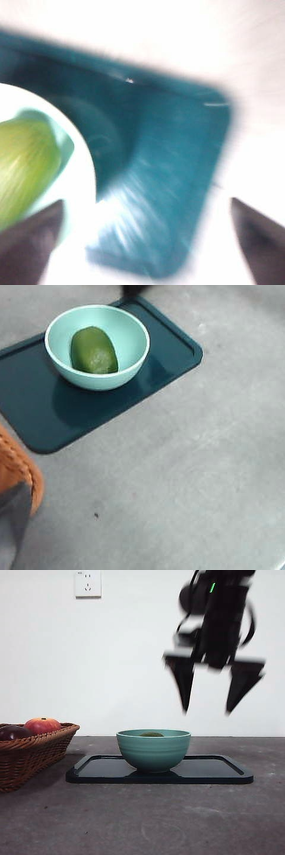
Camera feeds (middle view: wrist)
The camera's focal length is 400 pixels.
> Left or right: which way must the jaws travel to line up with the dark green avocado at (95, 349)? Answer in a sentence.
In the photo, the dark green avocado at (95, 349) is found to the left of the gripper.
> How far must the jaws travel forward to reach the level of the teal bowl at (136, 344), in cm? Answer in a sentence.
Looking down the gripper's axis, the fingertips are behind the teal bowl at (136, 344) by 38.6 centimetres.
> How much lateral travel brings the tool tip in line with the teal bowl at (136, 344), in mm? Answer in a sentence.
The left-right offset of the teal bowl at (136, 344) with respect to the end effector is 44 millimetres to the left.
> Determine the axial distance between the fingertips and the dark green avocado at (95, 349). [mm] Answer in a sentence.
In the pointing direction, the distance still to close between the jaws and the dark green avocado at (95, 349) is 353 millimetres.
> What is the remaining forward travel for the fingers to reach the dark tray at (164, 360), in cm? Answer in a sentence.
The gripper's remaining advance to be level with the dark tray at (164, 360) is 41.8 centimetres.
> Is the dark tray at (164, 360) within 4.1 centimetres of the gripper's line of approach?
Nope
